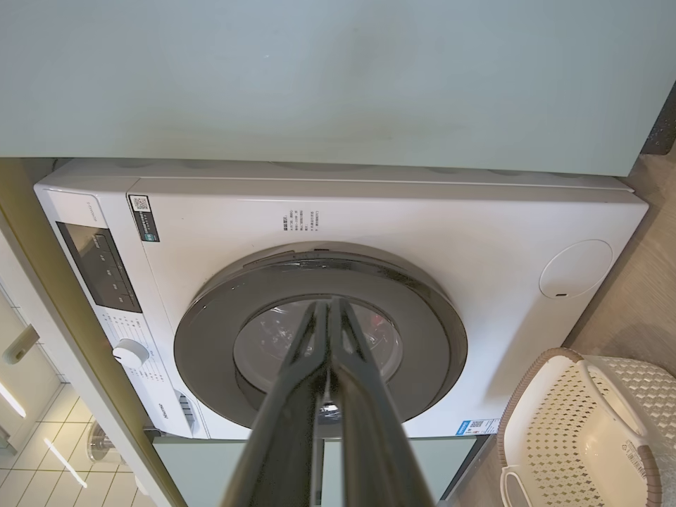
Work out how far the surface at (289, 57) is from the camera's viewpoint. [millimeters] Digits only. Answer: 345
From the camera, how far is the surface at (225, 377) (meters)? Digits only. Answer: 0.594
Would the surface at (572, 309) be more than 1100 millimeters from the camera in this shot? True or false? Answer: false
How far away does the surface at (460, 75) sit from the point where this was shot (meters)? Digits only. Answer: 0.366
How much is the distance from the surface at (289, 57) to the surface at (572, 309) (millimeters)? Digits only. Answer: 585
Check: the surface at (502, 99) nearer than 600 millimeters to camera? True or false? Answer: true
